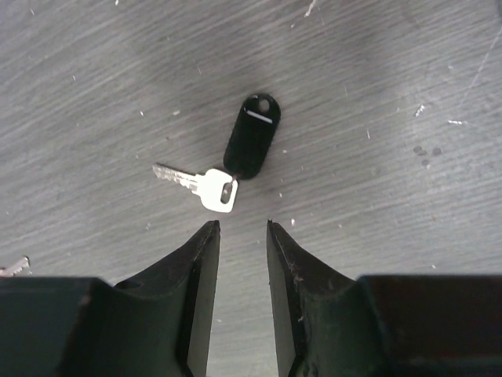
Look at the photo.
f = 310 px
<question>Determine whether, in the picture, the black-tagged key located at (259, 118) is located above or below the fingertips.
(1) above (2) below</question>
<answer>1</answer>
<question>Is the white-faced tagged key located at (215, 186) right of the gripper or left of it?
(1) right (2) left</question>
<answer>2</answer>
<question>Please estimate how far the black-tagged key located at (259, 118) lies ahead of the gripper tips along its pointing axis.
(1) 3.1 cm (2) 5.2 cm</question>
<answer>2</answer>
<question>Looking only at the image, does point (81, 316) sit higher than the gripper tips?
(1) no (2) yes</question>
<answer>1</answer>
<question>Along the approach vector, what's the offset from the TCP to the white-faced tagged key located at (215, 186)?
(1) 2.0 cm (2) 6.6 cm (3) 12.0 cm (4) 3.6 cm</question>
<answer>4</answer>
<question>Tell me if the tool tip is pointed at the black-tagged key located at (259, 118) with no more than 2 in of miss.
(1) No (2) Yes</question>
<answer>2</answer>
